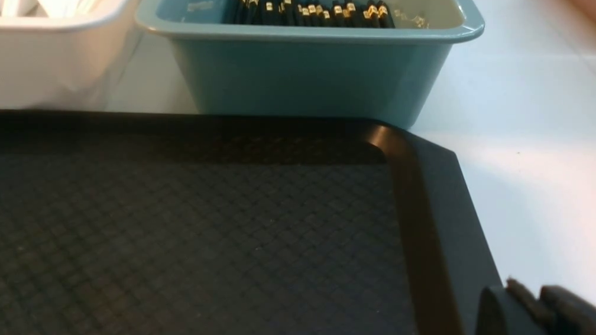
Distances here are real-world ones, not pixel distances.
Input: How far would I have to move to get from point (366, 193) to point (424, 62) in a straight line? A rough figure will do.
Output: about 96 mm
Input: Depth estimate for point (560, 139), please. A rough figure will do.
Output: about 399 mm
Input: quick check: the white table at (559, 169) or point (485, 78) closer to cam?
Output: the white table at (559, 169)
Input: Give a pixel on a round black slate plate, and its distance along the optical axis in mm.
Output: round black slate plate not visible
